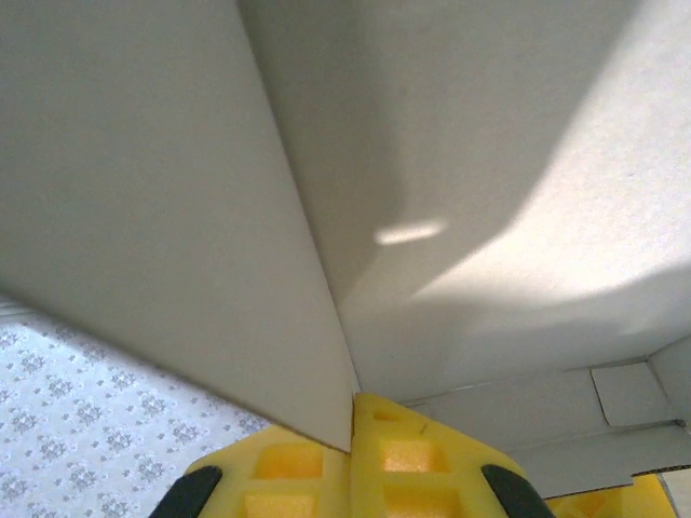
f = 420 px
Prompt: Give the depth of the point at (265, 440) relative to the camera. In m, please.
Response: I'd estimate 0.072 metres.

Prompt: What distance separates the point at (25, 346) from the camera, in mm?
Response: Its depth is about 884 millimetres.

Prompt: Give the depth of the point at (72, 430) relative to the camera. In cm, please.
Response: It's 82.1 centimetres away.

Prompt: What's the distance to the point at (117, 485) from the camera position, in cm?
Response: Roughly 78.1 centimetres.

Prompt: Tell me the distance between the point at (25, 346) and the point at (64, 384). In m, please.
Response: Somewhere around 0.129 metres.

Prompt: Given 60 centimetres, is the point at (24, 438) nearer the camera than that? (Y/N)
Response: N

